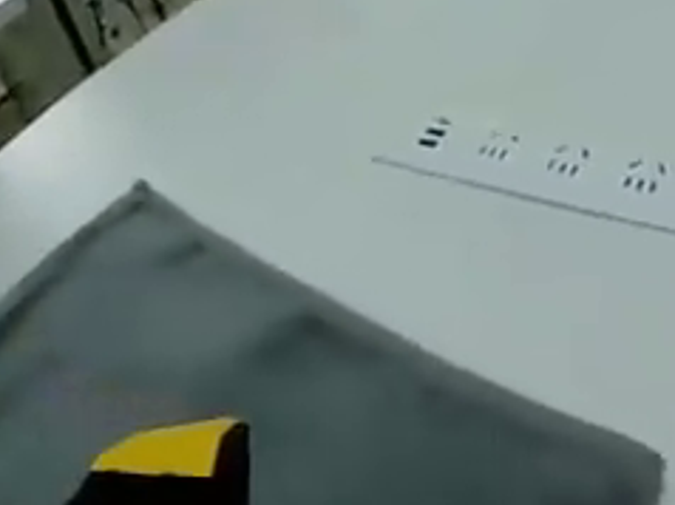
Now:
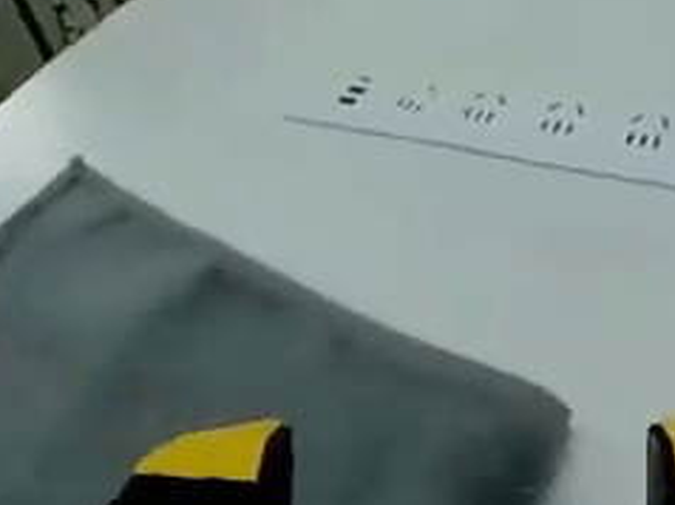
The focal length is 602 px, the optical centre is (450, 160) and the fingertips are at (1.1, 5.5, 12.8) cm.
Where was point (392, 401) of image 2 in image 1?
[489, 454]
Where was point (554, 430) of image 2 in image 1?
[648, 483]
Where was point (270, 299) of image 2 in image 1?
[362, 346]
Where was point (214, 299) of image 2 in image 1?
[300, 343]
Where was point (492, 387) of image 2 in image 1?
[595, 443]
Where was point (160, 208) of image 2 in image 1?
[235, 242]
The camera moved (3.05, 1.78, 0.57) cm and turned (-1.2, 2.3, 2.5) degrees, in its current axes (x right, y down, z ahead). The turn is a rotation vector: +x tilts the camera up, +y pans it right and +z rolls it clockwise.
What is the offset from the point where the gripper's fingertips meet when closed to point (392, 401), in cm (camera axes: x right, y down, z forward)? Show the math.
In image 1: (489, 454)
Lens distortion: too large to triangulate
Depth ≈ 19.1 cm
Right of the camera ≈ -2.0 cm
Down from the camera ≈ 8.1 cm
Offset = (right, down, depth) - fingertips = (-2.0, 8.1, 19.1) - (1.1, 5.5, 12.8) = (-3.1, 2.6, 6.3) cm
Between the fingers? no
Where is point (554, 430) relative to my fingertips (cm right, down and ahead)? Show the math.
In image 1: (648, 483)
Lens distortion: too large to triangulate
Depth ≈ 17.0 cm
Right of the camera ≈ 3.2 cm
Down from the camera ≈ 8.3 cm
Offset = (right, down, depth) - fingertips = (3.2, 8.3, 17.0) - (1.1, 5.5, 12.8) = (2.1, 2.8, 4.2) cm
Between the fingers? no
